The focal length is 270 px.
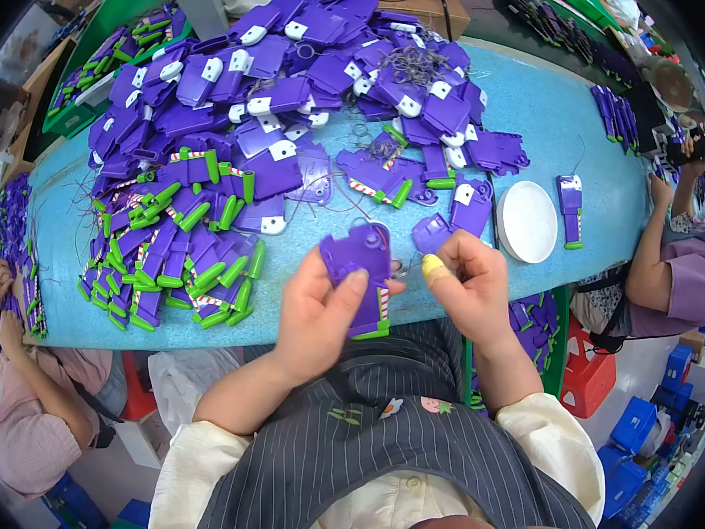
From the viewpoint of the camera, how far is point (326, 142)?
300 mm

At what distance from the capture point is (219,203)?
264 mm

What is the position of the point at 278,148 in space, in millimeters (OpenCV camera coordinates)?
(-78, -123, 260)

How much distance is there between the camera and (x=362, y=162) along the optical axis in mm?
292

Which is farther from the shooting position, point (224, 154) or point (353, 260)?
point (224, 154)

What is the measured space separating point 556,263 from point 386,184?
296 mm

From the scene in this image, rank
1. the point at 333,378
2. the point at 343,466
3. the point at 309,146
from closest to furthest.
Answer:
the point at 343,466 → the point at 309,146 → the point at 333,378

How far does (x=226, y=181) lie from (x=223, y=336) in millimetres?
186

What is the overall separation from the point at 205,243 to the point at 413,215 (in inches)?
9.29

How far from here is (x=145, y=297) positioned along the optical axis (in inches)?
9.91

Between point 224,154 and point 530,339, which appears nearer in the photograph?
point 224,154

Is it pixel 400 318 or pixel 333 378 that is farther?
pixel 333 378

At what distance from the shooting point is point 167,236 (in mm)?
241

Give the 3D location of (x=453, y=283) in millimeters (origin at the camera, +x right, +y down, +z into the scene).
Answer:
(80, 15, 204)

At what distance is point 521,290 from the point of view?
0.328 meters

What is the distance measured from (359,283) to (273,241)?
139mm

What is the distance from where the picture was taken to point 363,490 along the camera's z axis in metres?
0.172

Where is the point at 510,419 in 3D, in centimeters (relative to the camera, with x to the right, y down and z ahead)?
(19.9, 19.1, 25.3)

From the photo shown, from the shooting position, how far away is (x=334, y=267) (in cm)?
21.3

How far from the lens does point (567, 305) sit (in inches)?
23.04

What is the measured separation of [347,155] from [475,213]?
0.171 m

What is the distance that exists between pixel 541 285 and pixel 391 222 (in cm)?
25.2

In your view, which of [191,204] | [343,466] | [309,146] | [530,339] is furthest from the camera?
[530,339]
